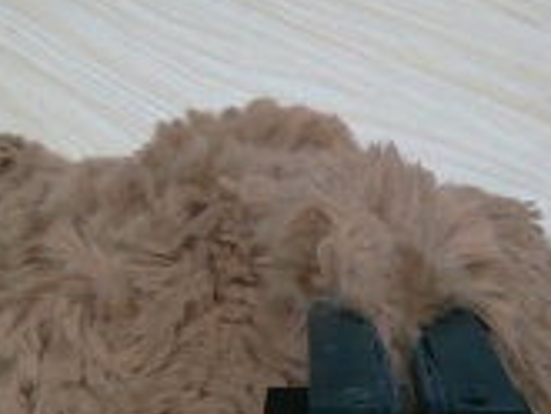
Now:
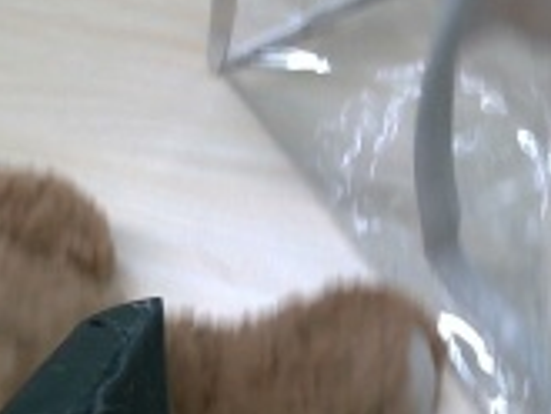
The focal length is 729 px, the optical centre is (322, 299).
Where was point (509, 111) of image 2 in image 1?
out of view
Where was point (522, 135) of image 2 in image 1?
out of view
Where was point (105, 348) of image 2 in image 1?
on the gripper
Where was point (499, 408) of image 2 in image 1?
out of view
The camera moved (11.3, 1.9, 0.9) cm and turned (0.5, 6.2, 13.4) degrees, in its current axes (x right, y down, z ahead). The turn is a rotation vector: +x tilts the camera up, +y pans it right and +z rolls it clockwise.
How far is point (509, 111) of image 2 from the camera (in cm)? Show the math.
In image 1: out of view, so can't triangulate
Depth by eye ≈ 32.9 cm
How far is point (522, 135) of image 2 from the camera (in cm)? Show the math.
In image 1: out of view, so can't triangulate
Depth by eye ≈ 31.9 cm
